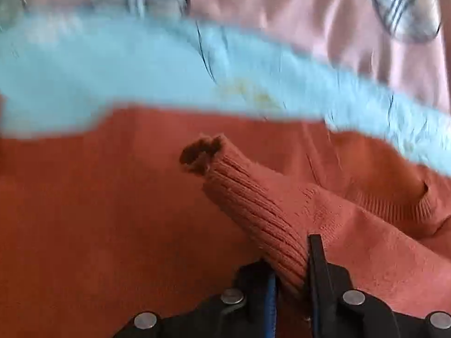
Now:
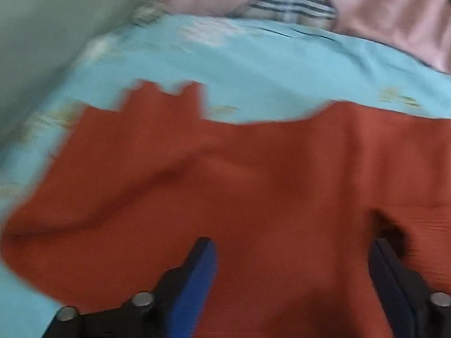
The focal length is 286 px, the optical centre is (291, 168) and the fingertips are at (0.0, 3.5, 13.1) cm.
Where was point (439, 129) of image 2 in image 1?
[289, 131]
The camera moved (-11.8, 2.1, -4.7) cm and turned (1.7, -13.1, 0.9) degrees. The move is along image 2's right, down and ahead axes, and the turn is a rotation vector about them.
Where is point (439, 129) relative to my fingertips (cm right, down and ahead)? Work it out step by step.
In image 1: (289, 131)
Lens distortion: too large to triangulate
Estimated depth ≈ 28.8 cm
Right of the camera ≈ 16.5 cm
Down from the camera ≈ -4.4 cm
From the fingertips = (right, down, depth) − fingertips = (16.5, -4.4, 28.8) − (0.0, 3.5, 13.1) = (16.5, -7.9, 15.7) cm
If I closed now, would that point be between the fingertips? no
